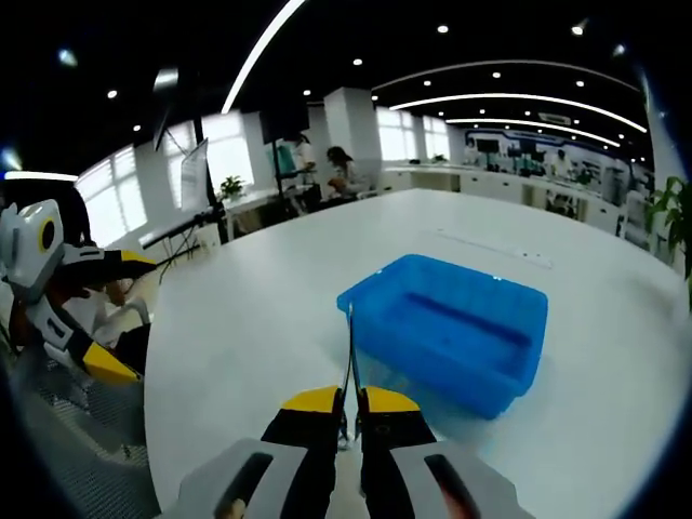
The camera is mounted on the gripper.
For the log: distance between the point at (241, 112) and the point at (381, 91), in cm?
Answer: 292.7 centimetres.
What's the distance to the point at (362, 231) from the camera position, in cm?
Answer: 52.2 centimetres.
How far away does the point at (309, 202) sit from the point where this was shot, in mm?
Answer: 2413 millimetres.
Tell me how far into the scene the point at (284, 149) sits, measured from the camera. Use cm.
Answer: 157.9 centimetres.
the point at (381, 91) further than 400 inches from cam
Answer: No.
